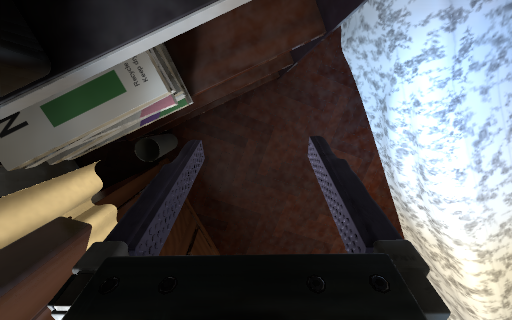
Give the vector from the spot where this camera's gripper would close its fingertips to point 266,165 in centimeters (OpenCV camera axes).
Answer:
(6.2, 4.2, 110.3)

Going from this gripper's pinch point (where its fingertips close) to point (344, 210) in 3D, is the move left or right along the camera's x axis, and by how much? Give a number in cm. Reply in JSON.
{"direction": "right", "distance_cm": 3.9}

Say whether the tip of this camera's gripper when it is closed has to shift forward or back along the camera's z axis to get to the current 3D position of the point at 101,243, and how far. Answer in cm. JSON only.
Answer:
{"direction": "back", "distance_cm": 9.1}

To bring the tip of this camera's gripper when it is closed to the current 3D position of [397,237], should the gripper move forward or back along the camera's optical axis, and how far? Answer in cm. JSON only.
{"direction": "back", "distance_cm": 9.1}

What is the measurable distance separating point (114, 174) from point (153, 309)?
1.387 m

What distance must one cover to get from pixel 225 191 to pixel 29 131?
3.198 feet

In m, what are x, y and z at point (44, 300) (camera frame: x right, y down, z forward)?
(-0.179, 0.119, 0.184)

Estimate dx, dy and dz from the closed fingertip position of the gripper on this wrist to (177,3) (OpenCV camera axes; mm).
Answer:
(-63, -116, 7)

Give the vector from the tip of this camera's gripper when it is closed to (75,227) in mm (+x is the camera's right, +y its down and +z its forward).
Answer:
(-174, 75, 42)

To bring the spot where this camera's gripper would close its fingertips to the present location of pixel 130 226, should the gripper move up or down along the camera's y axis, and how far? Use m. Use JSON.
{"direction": "down", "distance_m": 0.036}

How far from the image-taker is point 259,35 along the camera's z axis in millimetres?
515

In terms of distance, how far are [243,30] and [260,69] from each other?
319 millimetres

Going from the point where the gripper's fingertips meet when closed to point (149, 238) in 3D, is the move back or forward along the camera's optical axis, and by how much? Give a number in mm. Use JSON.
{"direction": "back", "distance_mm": 80}

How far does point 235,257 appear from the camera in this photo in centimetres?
6.1

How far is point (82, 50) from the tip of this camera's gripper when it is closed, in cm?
16.1

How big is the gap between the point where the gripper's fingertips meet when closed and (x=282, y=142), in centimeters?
109.9

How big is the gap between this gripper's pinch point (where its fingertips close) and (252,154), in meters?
1.083

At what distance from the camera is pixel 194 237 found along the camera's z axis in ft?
3.610

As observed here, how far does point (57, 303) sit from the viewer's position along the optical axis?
0.197ft

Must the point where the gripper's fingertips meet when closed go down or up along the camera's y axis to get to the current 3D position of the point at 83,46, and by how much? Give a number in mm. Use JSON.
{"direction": "up", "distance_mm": 82}
